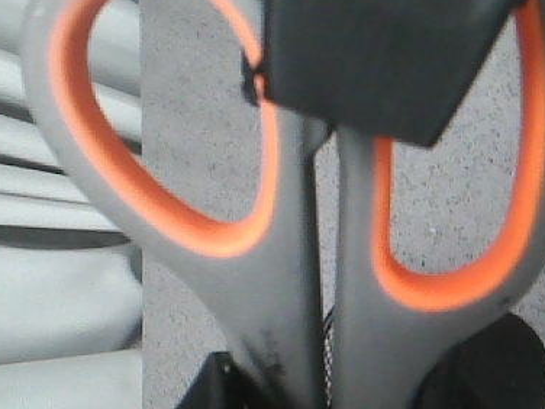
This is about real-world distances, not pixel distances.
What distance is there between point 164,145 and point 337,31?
0.62 metres

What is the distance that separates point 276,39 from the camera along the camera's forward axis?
0.253 feet

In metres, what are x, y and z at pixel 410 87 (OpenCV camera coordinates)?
(0.015, -0.012, 0.075)

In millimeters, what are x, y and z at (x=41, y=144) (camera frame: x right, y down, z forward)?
(-209, -55, 673)

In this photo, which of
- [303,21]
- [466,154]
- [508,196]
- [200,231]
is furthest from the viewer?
[466,154]

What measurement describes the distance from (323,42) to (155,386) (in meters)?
0.57

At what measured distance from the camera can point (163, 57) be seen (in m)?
0.73

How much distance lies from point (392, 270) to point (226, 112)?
0.54 metres

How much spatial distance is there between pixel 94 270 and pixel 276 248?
0.61 metres

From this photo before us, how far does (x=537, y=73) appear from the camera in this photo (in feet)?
0.28

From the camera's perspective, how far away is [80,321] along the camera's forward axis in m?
0.65

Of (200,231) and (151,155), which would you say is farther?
(151,155)

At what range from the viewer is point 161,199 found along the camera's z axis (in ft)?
0.32

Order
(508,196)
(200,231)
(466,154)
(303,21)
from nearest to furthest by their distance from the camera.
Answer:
1. (303,21)
2. (200,231)
3. (508,196)
4. (466,154)

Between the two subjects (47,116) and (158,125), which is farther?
(158,125)

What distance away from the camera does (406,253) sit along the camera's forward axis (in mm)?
453

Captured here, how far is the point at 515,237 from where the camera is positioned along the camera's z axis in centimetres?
9.5

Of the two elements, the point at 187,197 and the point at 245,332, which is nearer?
the point at 245,332

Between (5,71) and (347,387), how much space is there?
618mm

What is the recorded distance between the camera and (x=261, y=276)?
96 mm

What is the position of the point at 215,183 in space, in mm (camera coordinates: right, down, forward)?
(-49, -18, 618)

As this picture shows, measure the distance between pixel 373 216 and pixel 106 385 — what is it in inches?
21.56

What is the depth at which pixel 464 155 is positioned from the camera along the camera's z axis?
43.5cm
